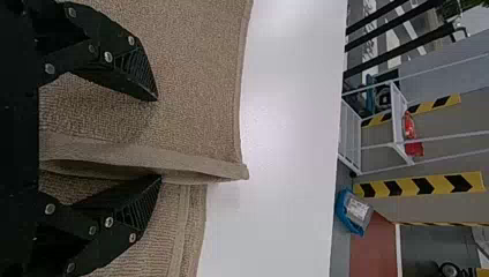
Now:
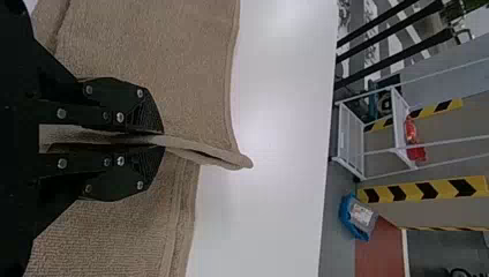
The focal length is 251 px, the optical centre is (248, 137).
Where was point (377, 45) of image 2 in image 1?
[375, 40]
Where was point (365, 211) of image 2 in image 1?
[361, 206]
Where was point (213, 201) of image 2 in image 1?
[220, 190]
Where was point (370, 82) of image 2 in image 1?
[368, 77]
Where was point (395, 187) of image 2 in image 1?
[391, 182]
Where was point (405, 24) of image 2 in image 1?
[402, 20]
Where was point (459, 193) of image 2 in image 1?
[455, 188]
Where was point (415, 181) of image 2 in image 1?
[411, 177]
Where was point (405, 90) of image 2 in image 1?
[403, 85]
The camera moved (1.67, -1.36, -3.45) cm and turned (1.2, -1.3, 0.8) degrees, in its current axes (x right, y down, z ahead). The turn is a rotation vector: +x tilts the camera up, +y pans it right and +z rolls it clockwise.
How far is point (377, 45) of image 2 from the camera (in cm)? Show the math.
In image 1: (375, 40)
Lens distortion: small
Corrected for the turn = (375, 40) rotated by (-1.2, 1.3, -0.8) degrees = (380, 43)
Shift in x = 380 − 377 = 3 px, too small to triangulate
Depth ≈ 316.9 cm
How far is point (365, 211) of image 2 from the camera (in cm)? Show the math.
In image 1: (361, 206)
Lens distortion: small
Corrected for the turn = (361, 206) rotated by (-1.2, 1.3, -0.8) degrees = (370, 211)
Shift in x = 370 − 365 = 5 px, too small to triangulate
Depth ≈ 179.3 cm
